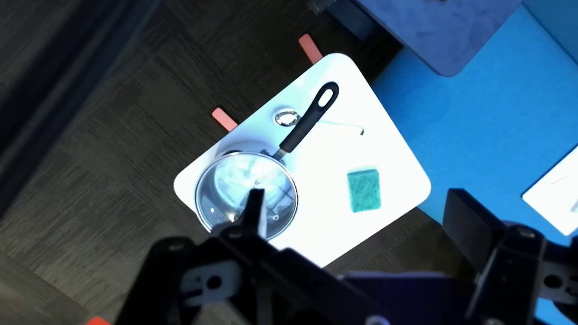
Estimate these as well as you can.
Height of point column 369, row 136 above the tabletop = 0.0 centimeters
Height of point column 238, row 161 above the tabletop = 5.5 centimeters
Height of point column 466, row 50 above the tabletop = 13.4 centimeters
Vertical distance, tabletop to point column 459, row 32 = 13.3 centimeters
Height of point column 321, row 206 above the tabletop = 0.0 centimeters
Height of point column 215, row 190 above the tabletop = 5.4 centimeters
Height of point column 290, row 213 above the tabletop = 10.2 centimeters
